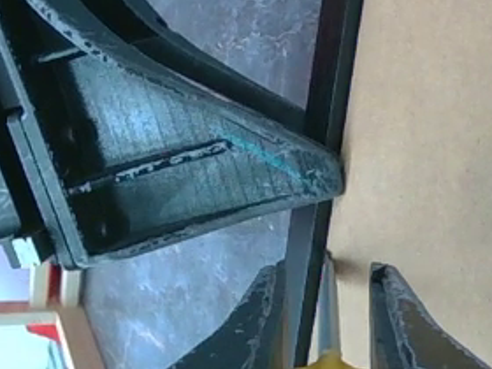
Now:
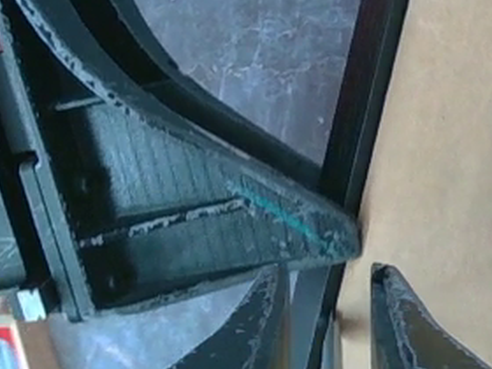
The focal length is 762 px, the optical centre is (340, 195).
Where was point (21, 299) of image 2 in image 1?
[16, 246]
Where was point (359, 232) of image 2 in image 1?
[341, 170]
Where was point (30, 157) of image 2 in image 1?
[17, 110]
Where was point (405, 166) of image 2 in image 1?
[378, 100]
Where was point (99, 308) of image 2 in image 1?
[91, 254]
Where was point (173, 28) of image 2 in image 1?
[181, 13]
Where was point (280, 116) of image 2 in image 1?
[277, 79]
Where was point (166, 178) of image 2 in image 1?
[150, 125]
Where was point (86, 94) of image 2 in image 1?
[66, 45]
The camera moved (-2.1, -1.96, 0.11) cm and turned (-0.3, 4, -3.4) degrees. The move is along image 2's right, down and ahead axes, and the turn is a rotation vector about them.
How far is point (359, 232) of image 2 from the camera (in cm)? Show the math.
In image 1: (341, 170)
Lens distortion: small
Without the rotation = (341, 170) rotated by (0.3, -4, 3.4) degrees = (289, 164)
Shift in x = 289 − 359 = -70 px
Pixels from centre = 289 − 340 = -51 px
Depth = (focal length × move right − pixels from centre × move ahead) / shift = (762 × (-2.1) − (-51) × 0.11) / (-70) = (-1600.2 − (-5.61)) / (-70) = -1594.59 / (-70) = 22.8 cm
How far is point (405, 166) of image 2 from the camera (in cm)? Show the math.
In image 1: (378, 100)
Lens distortion: small
Without the rotation = (378, 100) rotated by (0.3, -4, 3.4) degrees = (330, 97)
Shift in x = 330 − 405 = -75 px
Pixels from centre = 330 − 340 = -10 px
Depth = (focal length × move right − pixels from centre × move ahead) / shift = (762 × (-2.1) − (-10) × 0.11) / (-75) = (-1600.2 − (-1.1)) / (-75) = -1599.1 / (-75) = 21.3 cm
